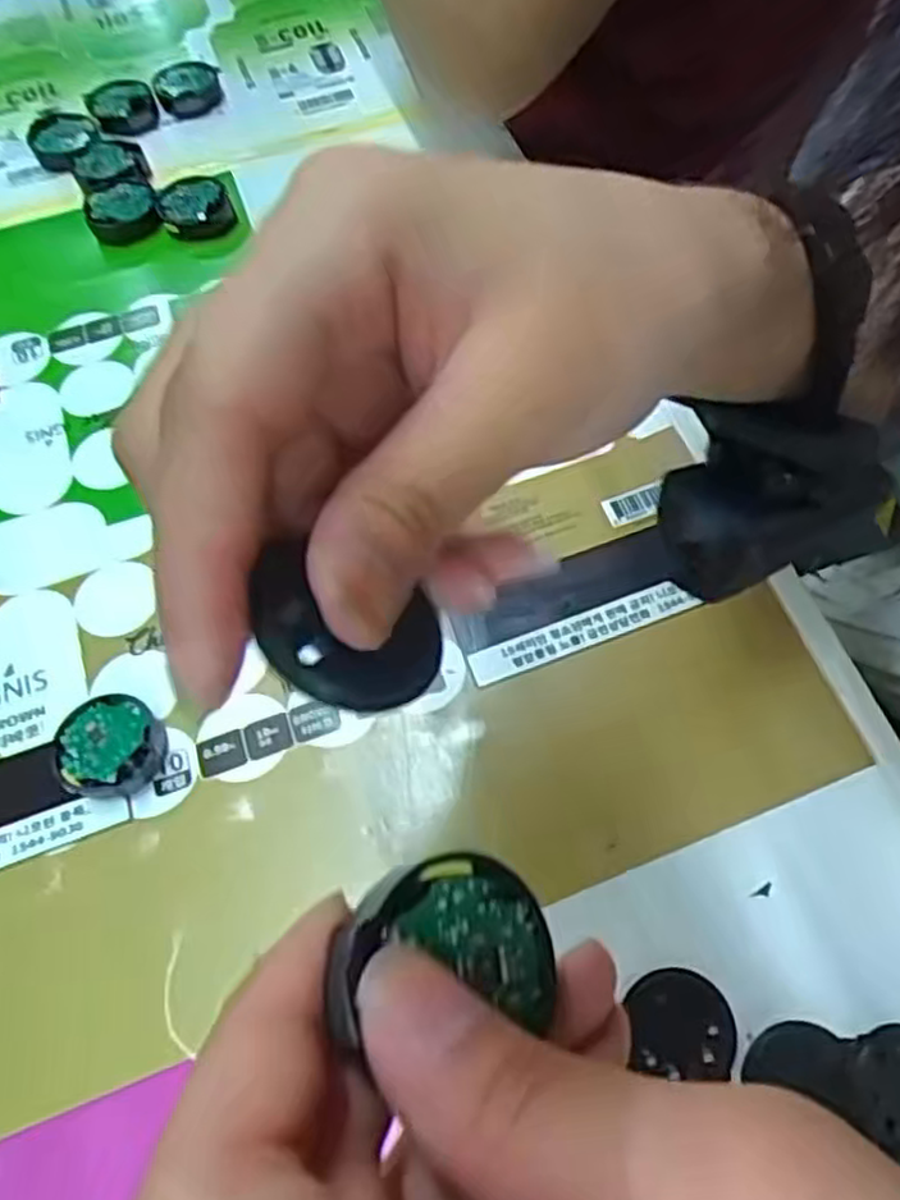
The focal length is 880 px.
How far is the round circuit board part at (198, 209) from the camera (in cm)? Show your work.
Edge pixels: (157, 210), (236, 210)
Real size ≈ 3.4 cm
Size in pixels = 236 − 157 = 79 px
Depth = focal length × real size / size in pixels = 880 × 3.4 / 79 = 37.9 cm
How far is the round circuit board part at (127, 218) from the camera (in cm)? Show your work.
Edge pixels: (84, 215), (159, 215)
Real size ≈ 3.2 cm
Size in pixels = 159 − 84 = 75 px
Depth = focal length × real size / size in pixels = 880 × 3.2 / 75 = 37.5 cm
